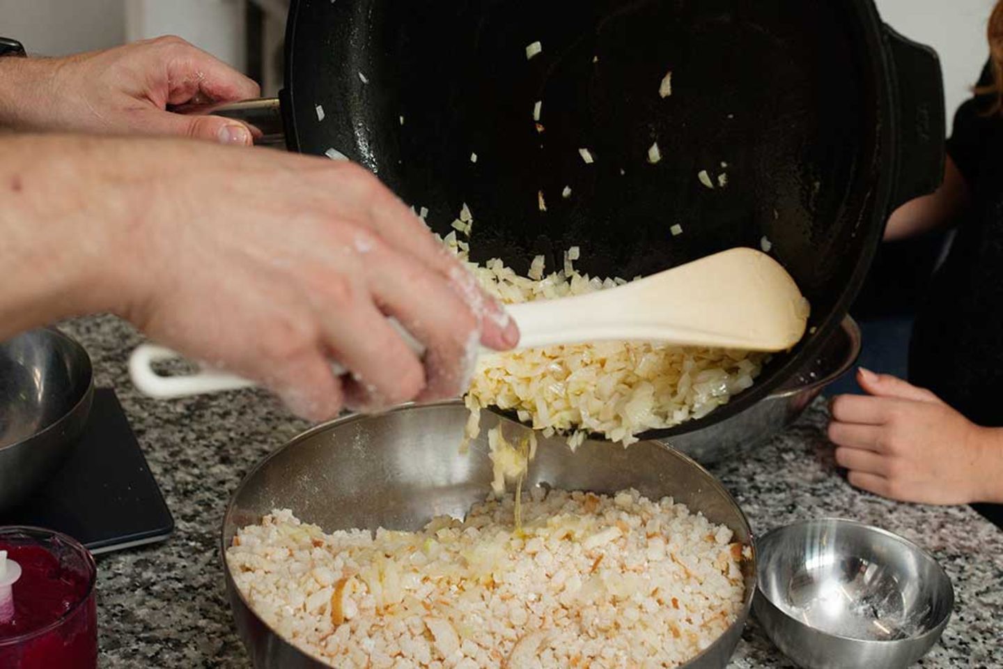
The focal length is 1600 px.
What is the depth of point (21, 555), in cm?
81.9
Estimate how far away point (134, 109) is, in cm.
97.0
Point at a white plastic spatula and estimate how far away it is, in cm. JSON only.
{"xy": [616, 314], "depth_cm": 78.7}
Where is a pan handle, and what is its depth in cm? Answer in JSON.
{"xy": [916, 118], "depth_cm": 75.5}
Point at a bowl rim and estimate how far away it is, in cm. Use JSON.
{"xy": [872, 529], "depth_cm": 93.1}
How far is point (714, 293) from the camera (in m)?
0.808
